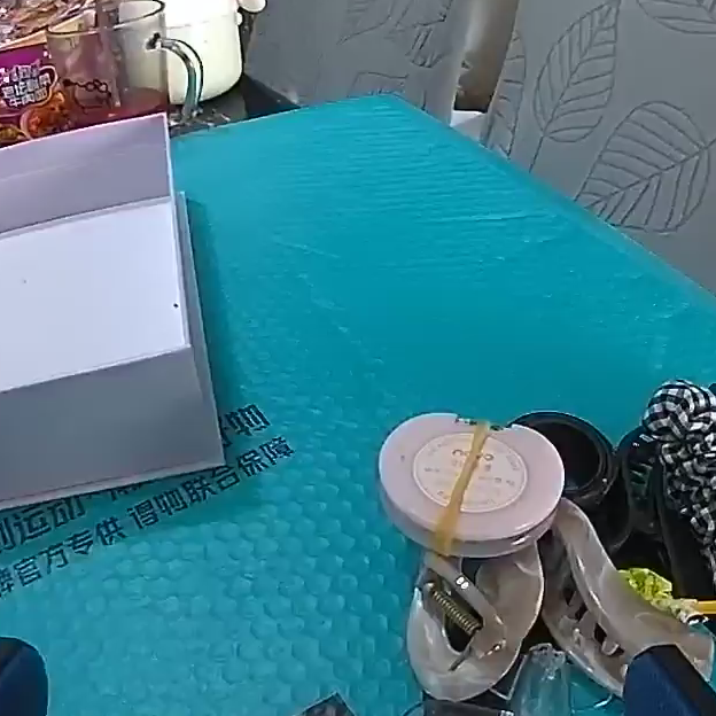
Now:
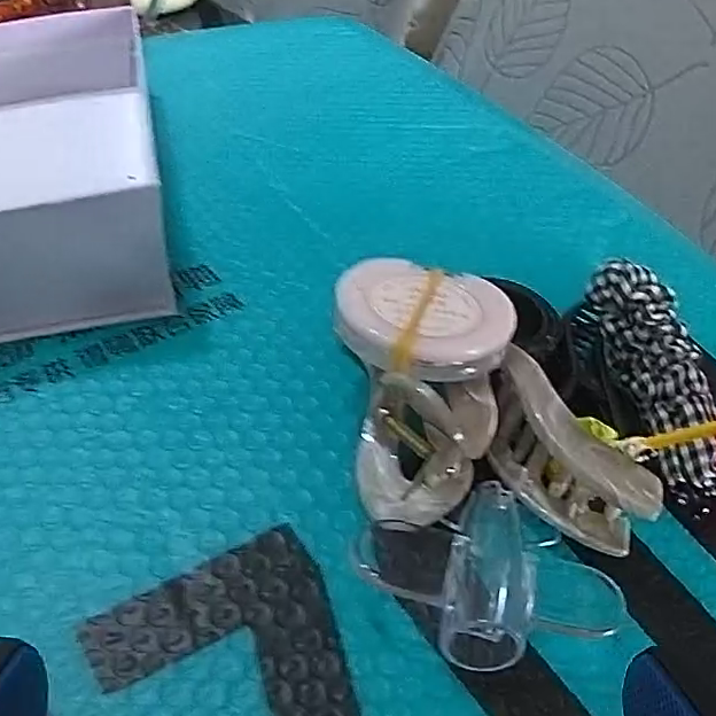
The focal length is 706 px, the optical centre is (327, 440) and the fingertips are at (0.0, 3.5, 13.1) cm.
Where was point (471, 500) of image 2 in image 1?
[520, 668]
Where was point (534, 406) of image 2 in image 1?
[583, 573]
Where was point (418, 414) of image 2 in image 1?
[462, 597]
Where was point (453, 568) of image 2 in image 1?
out of view
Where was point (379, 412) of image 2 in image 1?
[426, 585]
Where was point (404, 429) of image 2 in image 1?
[451, 605]
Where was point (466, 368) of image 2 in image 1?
[513, 541]
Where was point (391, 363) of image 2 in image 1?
[434, 545]
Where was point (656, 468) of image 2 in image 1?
[709, 626]
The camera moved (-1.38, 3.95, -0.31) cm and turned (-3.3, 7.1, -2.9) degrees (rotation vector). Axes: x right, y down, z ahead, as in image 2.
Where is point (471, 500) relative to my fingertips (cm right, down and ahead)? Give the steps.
Same point in image 1: (520, 668)
Lens distortion: too large to triangulate
Depth ≈ 20.9 cm
Right of the camera = (x - centre x) · depth / focal length = (471 - 327) · 20.9 / 706 = 4.3 cm
Down from the camera = (y - centre y) · depth / focal length = (500 - 440) · 20.9 / 706 = 1.8 cm
From the fingertips = (right, down, depth) - fingertips = (4.3, 1.8, 20.9) - (0.0, 3.5, 13.1) = (4.3, -1.7, 7.8) cm
Would closing now pinch that exact spot? no
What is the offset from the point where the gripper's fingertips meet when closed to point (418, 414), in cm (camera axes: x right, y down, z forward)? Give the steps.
Same point in image 1: (462, 597)
Lens distortion: small
Corrected for the turn = (462, 597) rotated by (3.3, -7.1, 2.9) degrees = (365, 557)
Parallax in y = 557 - 414 = 143 px
Pixels from centre = 557 - 440 = 117 px
Depth = (focal length · move down - pixels from centre · move ahead) / parallax = (706 · 3.95 - 117 · (-0.31)) / 143 = (2788.7 - (-36.27)) / 143 = 2824.97 / 143 = 19.8 cm
Right of the camera = (x - centre x) · depth / focal length = (418 - 327) · 19.8 / 706 = 2.6 cm
Down from the camera = (y - centre y) · depth / focal length = (414 - 440) · 19.8 / 706 = -0.7 cm
From the fingertips = (right, down, depth) - fingertips = (2.6, -0.7, 19.8) - (0.0, 3.5, 13.1) = (2.6, -4.2, 6.7) cm
Would closing now pinch that exact spot? no
